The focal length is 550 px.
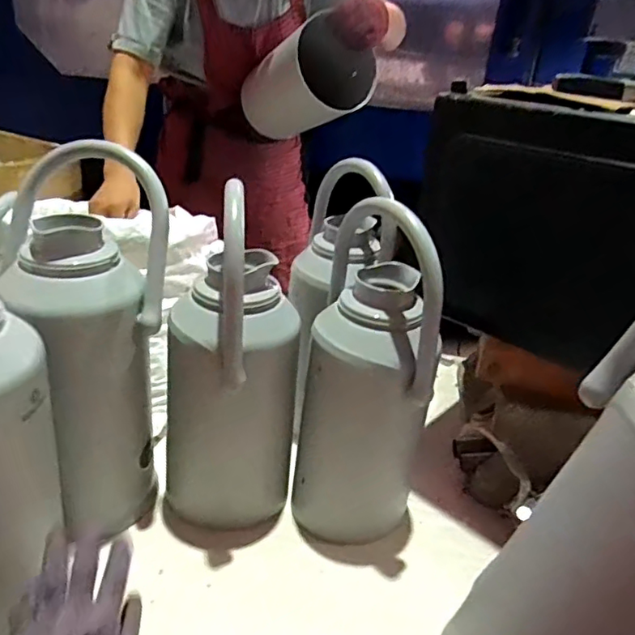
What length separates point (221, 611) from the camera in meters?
0.623

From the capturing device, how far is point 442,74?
179.9 centimetres

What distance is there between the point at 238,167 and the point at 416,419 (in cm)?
87.5

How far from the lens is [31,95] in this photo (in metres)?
1.786

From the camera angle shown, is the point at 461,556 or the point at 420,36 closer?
the point at 461,556

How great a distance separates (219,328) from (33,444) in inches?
8.56

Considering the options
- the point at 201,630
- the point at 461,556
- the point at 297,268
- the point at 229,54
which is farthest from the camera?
the point at 229,54

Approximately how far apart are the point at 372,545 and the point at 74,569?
38.9 cm

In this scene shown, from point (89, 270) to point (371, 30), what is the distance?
694 millimetres

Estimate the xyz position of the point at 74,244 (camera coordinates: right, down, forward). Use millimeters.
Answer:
(-264, -80, 602)

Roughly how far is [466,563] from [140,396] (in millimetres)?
469

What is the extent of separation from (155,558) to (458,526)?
0.409 metres

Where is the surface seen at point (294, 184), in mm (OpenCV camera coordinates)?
(-60, -344, 1432)

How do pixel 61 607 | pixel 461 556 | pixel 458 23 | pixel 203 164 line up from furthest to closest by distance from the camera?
pixel 458 23 → pixel 203 164 → pixel 461 556 → pixel 61 607

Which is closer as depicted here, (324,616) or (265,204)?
(324,616)

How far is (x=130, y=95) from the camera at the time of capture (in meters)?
1.070

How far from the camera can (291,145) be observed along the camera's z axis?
1.393 metres

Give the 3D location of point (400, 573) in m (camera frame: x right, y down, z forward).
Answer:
(0.105, 0.323, 0.700)

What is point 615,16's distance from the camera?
1.538 metres

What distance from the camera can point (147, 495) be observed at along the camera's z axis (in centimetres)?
74.6

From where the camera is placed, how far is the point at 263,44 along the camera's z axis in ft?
3.852

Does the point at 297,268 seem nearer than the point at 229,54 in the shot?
Yes

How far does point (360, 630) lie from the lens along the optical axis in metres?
0.613
